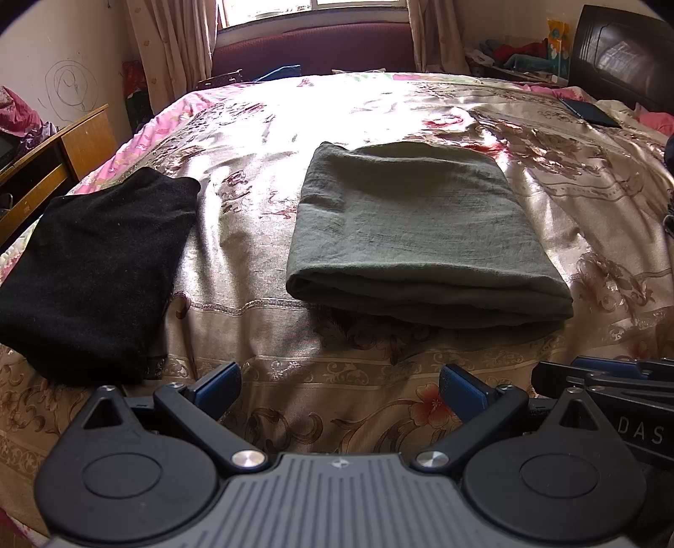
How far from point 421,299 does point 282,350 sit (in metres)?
0.098

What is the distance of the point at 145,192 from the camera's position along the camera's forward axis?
0.288m

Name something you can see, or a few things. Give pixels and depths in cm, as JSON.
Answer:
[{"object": "neat folded rectangle mid-bed", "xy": [379, 110], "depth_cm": 57.1}]

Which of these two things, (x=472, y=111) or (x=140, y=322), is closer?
(x=140, y=322)

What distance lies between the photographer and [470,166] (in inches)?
11.17

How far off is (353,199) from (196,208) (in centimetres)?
18.5

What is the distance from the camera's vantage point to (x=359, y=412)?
0.183 m

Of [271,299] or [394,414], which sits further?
[271,299]

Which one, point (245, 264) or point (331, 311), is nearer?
point (331, 311)

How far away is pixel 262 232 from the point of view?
11.04 inches

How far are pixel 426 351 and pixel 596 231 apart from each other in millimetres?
257

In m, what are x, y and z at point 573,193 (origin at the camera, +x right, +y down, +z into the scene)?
(0.294, -0.124, 0.299)

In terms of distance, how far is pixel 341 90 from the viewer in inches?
29.64

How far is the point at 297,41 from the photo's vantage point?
5.382ft

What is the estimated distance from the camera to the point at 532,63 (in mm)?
1198

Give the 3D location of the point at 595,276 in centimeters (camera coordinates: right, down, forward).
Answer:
(22.4, -1.4, 20.9)

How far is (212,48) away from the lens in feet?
5.230

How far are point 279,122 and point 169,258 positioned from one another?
416 millimetres
